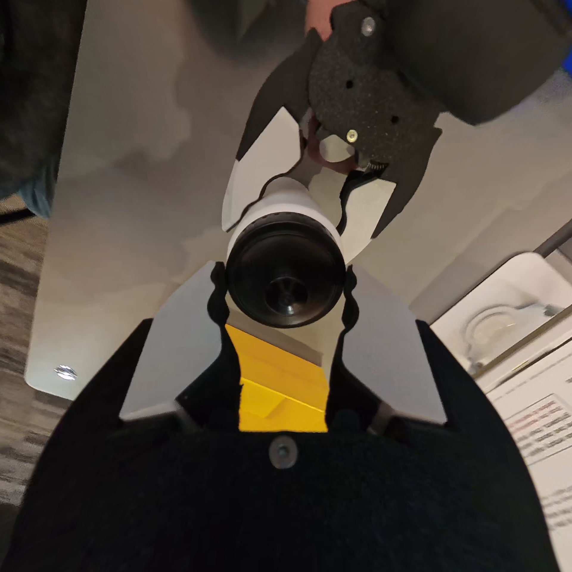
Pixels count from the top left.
(1) i need the depth for the spot at pixel (209,489)
Solution: 4.4 cm.
(2) camera distance: the spot at pixel (324,387) less than the spot at pixel (203,187)?
Solution: No.
(3) Depth-wise, the spot at pixel (457,246) or the spot at pixel (442,330): which comes first?
Solution: The spot at pixel (457,246).
(4) Camera distance of the spot at pixel (127,30)?
Solution: 22.7 cm.
(5) Looking at this photo, what's the depth of the spot at pixel (7,194)?
Solution: 35.0 cm.
